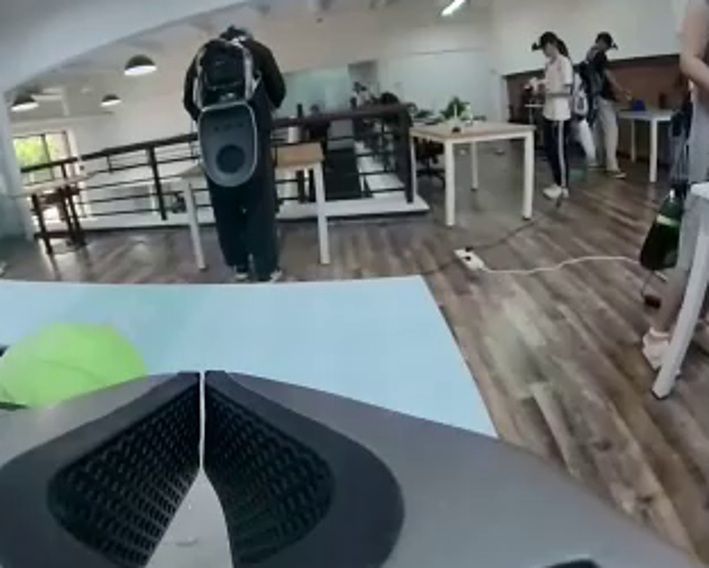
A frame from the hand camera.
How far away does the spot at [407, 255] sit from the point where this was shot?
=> 242.7 cm
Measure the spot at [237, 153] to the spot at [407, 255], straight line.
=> 131.9 cm
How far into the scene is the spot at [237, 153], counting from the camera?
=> 165.1 cm
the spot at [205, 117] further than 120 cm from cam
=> yes
